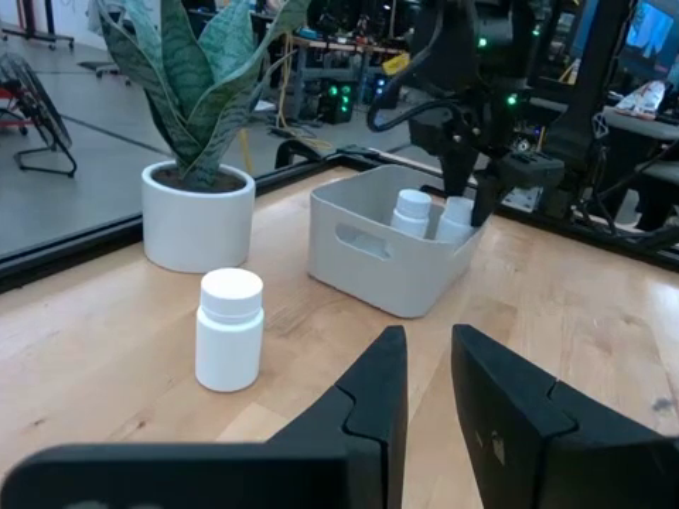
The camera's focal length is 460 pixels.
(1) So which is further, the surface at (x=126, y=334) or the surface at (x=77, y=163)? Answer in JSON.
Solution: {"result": "surface at (x=77, y=163)"}
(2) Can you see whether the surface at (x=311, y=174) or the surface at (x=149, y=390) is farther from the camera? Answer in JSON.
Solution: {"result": "surface at (x=311, y=174)"}
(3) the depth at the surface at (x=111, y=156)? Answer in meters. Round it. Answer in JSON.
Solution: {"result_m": 2.65}
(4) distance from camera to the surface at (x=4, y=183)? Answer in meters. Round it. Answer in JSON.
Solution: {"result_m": 2.14}
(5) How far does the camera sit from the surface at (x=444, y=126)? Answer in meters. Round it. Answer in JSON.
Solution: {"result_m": 0.39}
